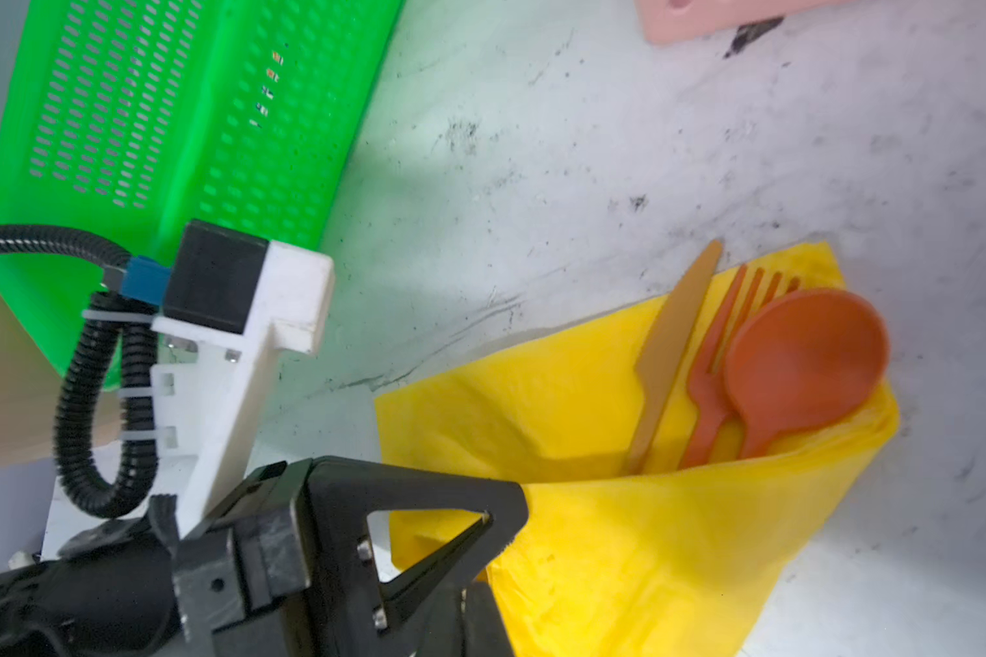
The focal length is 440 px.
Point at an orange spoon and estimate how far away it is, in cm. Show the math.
Location: (810, 353)
Endpoints: (773, 303), (827, 424)
Size in the image = √((827 - 773)² + (424 - 303)²) = 133 px
Real size ≈ 3.9 cm
Depth = focal length · real size / size in the image = 440 · 3.9 / 133 = 12.9 cm
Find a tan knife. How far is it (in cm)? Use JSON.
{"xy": [662, 353], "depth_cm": 16.4}
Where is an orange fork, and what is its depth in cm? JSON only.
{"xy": [706, 379], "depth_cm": 15.5}
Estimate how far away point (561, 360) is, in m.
0.182
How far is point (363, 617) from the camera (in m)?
0.135
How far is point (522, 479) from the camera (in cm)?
18.8
